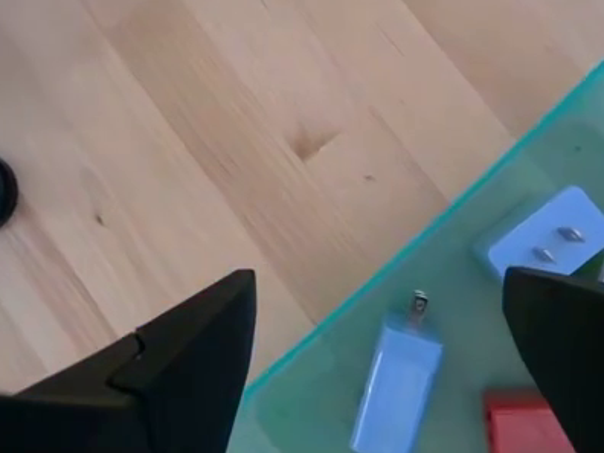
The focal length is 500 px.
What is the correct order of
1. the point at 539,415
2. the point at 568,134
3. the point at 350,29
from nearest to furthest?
the point at 539,415
the point at 568,134
the point at 350,29

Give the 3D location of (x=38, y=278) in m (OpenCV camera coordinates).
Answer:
(-0.150, 0.029, 0.297)

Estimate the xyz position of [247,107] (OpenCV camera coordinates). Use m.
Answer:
(-0.029, -0.066, 0.273)

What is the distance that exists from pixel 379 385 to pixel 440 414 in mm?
62

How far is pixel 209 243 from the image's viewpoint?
27.7 cm

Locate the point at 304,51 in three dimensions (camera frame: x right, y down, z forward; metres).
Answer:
(0.002, -0.096, 0.267)

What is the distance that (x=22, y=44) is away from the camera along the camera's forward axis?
29.9 centimetres

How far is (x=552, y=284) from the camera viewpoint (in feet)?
0.275

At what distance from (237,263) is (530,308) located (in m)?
0.198

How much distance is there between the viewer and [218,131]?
276 millimetres

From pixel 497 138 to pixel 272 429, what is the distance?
194 mm

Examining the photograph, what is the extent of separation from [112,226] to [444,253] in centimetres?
18.4

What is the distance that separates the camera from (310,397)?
0.266 m

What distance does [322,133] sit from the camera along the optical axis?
0.265m

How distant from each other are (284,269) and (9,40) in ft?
0.698

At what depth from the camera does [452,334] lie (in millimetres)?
252

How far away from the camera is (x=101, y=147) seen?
289mm

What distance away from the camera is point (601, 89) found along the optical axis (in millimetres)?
237

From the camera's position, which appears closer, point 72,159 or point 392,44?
point 392,44

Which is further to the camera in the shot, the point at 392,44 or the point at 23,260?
the point at 23,260

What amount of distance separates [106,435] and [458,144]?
23.1cm

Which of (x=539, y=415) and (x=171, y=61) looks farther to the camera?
(x=171, y=61)

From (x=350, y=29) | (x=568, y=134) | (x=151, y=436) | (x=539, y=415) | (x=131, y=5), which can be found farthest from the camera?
(x=131, y=5)
